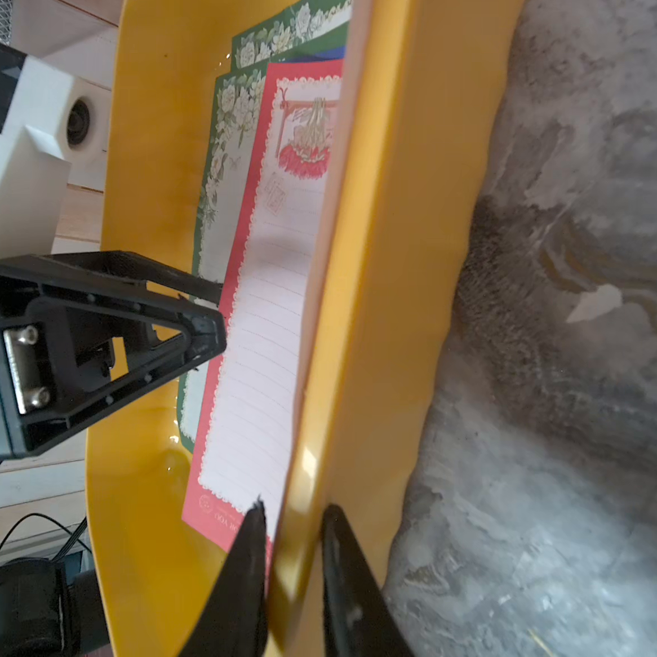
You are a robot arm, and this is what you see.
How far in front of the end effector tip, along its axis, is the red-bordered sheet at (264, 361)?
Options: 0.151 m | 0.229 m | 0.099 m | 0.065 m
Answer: 0.099 m
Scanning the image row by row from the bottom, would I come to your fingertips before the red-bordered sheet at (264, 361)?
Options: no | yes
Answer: yes
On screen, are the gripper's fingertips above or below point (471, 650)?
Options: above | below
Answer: above
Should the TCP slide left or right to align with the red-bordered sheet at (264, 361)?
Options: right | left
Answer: left
